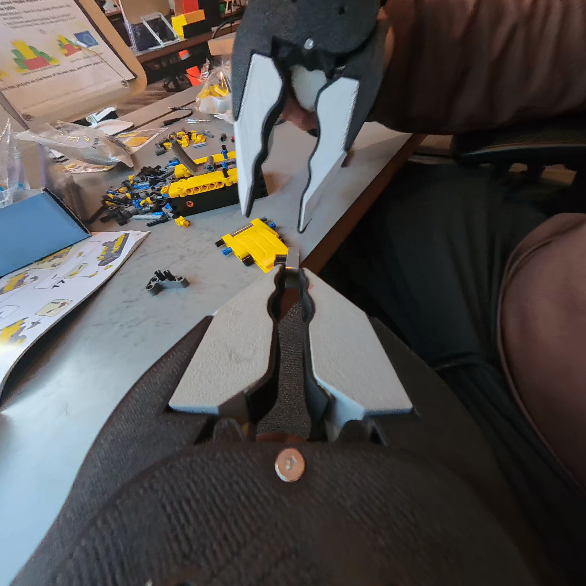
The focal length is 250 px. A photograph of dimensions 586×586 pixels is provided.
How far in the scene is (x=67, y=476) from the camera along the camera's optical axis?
12.7 centimetres

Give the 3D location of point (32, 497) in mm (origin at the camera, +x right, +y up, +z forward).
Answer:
(-130, -102, 123)

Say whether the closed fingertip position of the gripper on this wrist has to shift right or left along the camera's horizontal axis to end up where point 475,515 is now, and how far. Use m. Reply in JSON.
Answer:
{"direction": "right", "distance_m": 0.033}

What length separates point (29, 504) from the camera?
0.122 m

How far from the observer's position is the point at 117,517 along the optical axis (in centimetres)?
4.3

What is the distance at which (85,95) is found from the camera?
45.7 centimetres

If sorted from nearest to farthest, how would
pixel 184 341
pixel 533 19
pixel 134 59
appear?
pixel 184 341 → pixel 533 19 → pixel 134 59

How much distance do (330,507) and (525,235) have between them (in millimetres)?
315

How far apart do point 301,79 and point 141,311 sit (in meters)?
0.215

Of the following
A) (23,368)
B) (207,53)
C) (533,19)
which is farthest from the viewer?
(207,53)

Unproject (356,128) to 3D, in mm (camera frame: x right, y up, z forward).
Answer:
(43, 112, 168)

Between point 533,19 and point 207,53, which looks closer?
point 533,19

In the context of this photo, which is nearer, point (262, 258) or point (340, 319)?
point (340, 319)

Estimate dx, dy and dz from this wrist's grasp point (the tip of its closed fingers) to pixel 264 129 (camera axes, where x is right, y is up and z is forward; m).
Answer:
(-0.020, 0.102, 0.024)

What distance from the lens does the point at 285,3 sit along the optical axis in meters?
0.150

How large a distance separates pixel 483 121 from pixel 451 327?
0.212 m

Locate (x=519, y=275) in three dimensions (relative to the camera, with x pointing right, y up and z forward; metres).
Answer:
(0.189, 0.015, 0.206)

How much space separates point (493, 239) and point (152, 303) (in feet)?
1.094

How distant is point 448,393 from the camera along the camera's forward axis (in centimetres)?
6.8

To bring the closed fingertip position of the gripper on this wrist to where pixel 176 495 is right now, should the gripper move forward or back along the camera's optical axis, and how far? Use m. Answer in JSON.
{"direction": "back", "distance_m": 0.107}

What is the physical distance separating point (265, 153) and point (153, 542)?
0.681 feet

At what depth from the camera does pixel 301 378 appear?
0.370m

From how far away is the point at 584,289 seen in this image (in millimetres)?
153

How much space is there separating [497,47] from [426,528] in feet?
1.097

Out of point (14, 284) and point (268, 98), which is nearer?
point (268, 98)

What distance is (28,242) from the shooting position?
0.804 ft

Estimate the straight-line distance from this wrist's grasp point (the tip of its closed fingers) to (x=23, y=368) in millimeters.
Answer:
205
